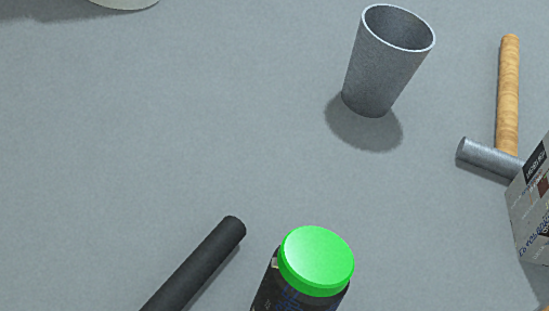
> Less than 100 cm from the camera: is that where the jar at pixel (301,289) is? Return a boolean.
True
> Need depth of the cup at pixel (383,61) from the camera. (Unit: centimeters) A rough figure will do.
77 cm from the camera.
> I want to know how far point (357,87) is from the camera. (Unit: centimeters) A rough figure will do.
The camera is 81 cm from point (357,87).
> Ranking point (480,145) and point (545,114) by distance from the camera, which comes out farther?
Point (545,114) is farther.
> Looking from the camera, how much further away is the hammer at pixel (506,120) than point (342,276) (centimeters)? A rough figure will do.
33 cm behind.
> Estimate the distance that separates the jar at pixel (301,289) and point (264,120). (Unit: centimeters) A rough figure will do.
About 29 cm apart.
